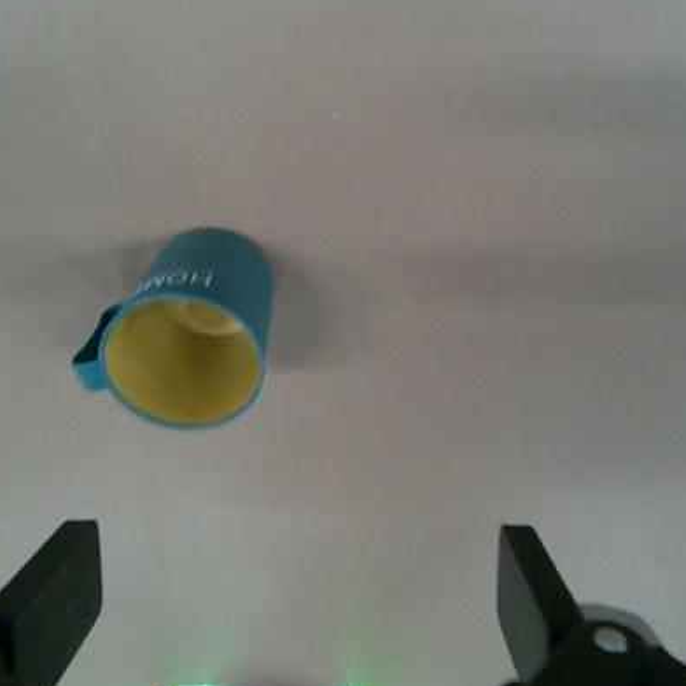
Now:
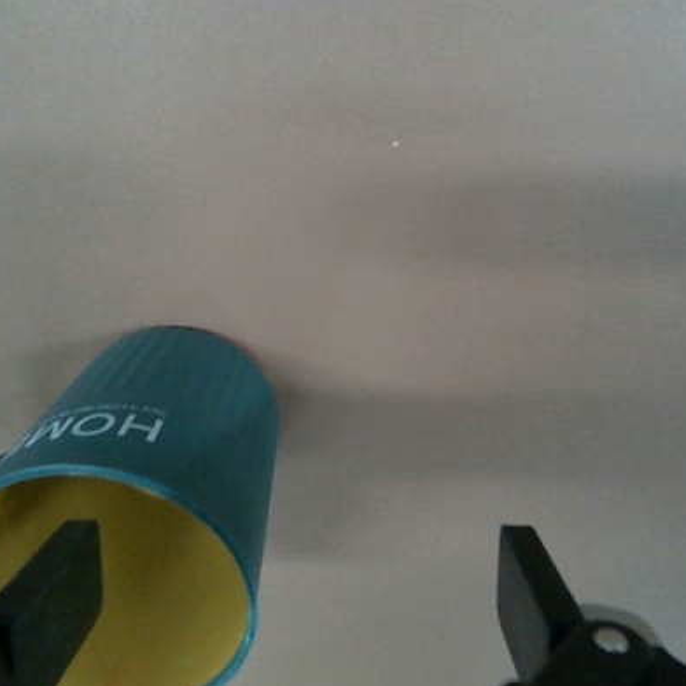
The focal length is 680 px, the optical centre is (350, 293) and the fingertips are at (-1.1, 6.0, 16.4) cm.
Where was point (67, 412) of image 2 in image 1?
[159, 272]
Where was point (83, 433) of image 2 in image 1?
[173, 282]
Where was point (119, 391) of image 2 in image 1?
[186, 261]
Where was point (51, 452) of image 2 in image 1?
[161, 290]
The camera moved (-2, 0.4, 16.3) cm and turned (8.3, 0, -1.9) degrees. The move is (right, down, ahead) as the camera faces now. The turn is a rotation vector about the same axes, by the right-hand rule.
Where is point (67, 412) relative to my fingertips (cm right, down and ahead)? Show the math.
Match in image 1: (159, 272)
Lens distortion: small
With the camera's turn undone = (159, 272) rotated by (-8.3, 0, 1.9) degrees = (157, 364)
Parallax in x = 157 - 67 = 90 px
Pixels from centre = 157 - 350 = -193 px
Depth = (focal length * move right - pixels from centre * move ahead) / parallax = (680 * (-2) - (-193) * 16.3) / 90 = (-1360 - (-3145.9)) / 90 = 1785.9 / 90 = 19.8 cm
Right of the camera = (x - centre x) * depth / focal length = (67 - 350) * 19.8 / 680 = -8.2 cm
Down from the camera = (y - centre y) * depth / focal length = (412 - 293) * 19.8 / 680 = 3.5 cm
Offset = (right, down, depth) - fingertips = (-8.2, 3.5, 19.8) - (-1.1, 6.0, 16.4) = (-7.1, -2.5, 3.4) cm
If I closed now, would that point be between the fingertips? no
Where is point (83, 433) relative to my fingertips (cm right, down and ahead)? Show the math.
Match in image 1: (173, 282)
Lens distortion: small
With the camera's turn undone = (173, 282) rotated by (-8.3, 0, 1.9) degrees = (170, 375)
Parallax in x = 170 - 83 = 87 px
Pixels from centre = 170 - 350 = -180 px
Depth = (focal length * move right - pixels from centre * move ahead) / parallax = (680 * (-2) - (-180) * 16.3) / 87 = (-1360 - (-2934)) / 87 = 1574 / 87 = 18.1 cm
Right of the camera = (x - centre x) * depth / focal length = (83 - 350) * 18.1 / 680 = -7.1 cm
Down from the camera = (y - centre y) * depth / focal length = (433 - 293) * 18.1 / 680 = 3.7 cm
Offset = (right, down, depth) - fingertips = (-7.1, 3.7, 18.1) - (-1.1, 6.0, 16.4) = (-6.0, -2.3, 1.7) cm
If I closed now, would that point be between the fingertips? no
